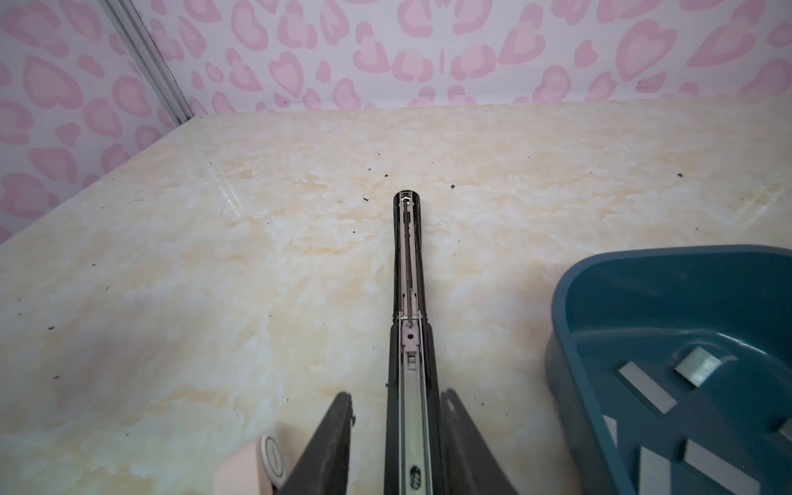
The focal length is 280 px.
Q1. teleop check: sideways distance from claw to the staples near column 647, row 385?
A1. 15.5cm to the right

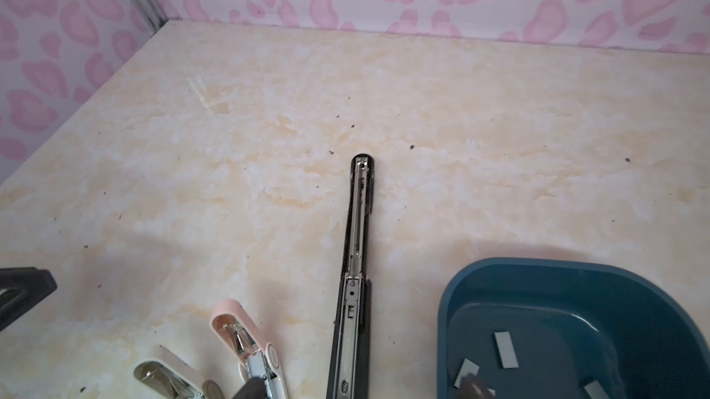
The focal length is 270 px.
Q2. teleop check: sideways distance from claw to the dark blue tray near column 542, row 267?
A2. 13.8cm to the right

